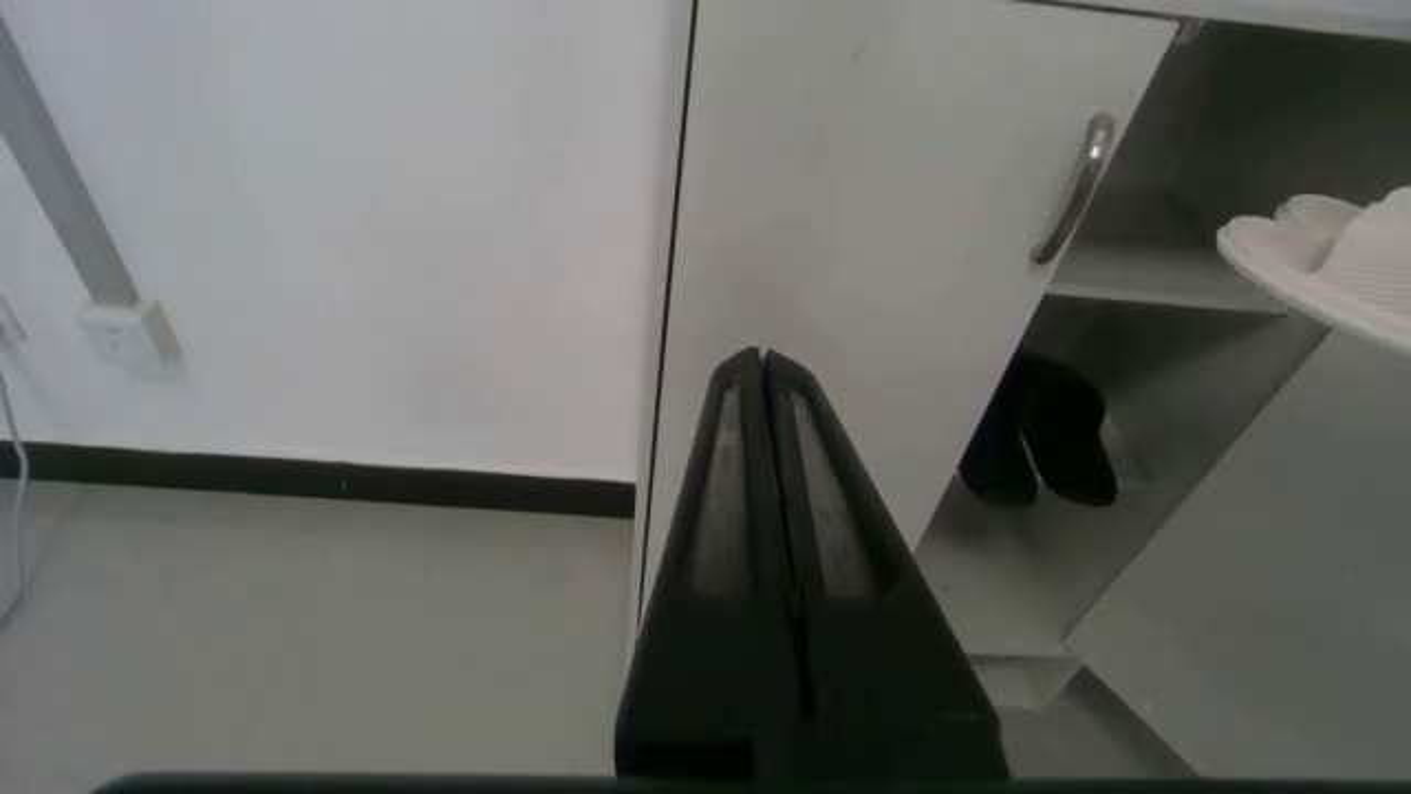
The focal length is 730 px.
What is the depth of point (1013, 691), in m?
0.891
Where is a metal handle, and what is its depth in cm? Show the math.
Location: (1094, 157)
Opposite edges: (1044, 264), (1110, 115)
Size in pixels = sqrt((1110 - 1044)**2 + (264 - 115)**2) = 163 px
Actual size ~ 8.7 cm
Distance = focal length * actual size / size in pixels = 730 * 8.7 / 163 = 39.0 cm
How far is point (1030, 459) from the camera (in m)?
0.711
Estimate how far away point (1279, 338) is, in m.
0.557
